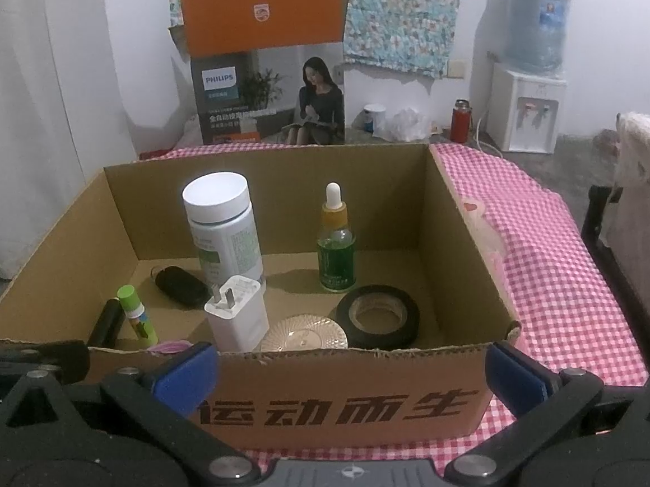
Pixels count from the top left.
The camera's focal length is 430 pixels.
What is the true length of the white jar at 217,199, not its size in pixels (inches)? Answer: Roughly 3.3 in.
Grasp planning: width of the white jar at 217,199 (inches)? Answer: roughly 2.0 in
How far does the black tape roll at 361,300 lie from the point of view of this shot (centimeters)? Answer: Looks like 34.7 cm.
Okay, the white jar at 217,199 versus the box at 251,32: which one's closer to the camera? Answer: The white jar is nearer.
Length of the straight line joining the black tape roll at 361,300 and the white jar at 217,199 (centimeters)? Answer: Somewhere around 14.0 cm.
